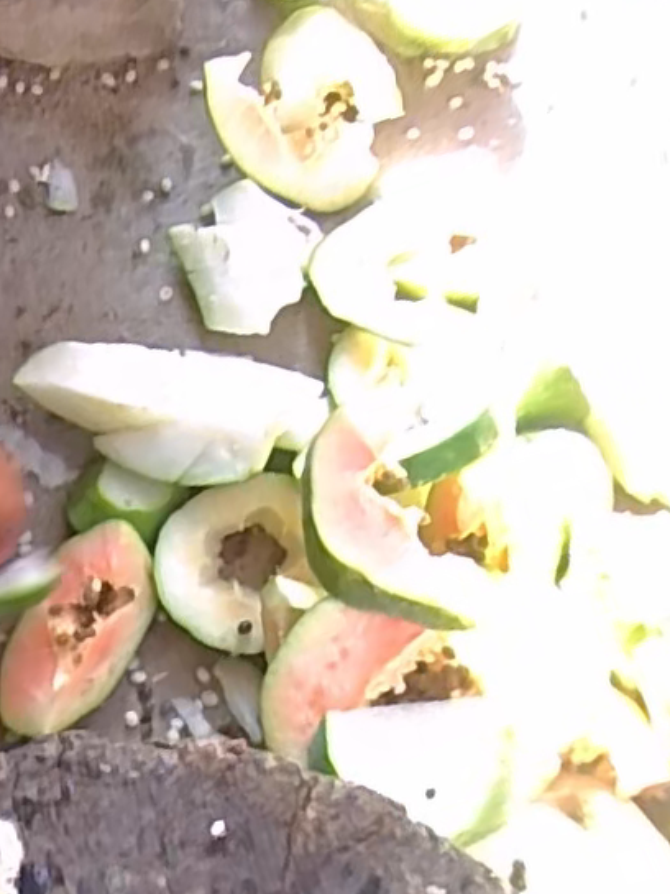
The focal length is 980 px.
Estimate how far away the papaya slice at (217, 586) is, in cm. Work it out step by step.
Edges: (255, 476), (254, 656)
Physical size ≈ 7.9 cm
Apparent size = √((255 − 254)² + (656 − 476)²) = 180 px
Distance from the camera = focal length × physical size / apparent size = 980 × 7.9 / 180 = 43.0 cm
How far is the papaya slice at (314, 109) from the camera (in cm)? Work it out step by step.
Edges: (272, 34), (365, 198)
Physical size ≈ 9.8 cm
Apparent size = √((365 − 272)² + (198 − 34)²) = 189 px
Distance from the camera = focal length × physical size / apparent size = 980 × 9.8 / 189 = 50.8 cm
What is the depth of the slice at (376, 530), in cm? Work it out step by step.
Edges: (311, 444), (473, 627)
Physical size ≈ 9.0 cm
Apparent size = √((473 − 311)² + (627 − 444)²) = 244 px
Distance from the camera = focal length × physical size / apparent size = 980 × 9.0 / 244 = 36.1 cm
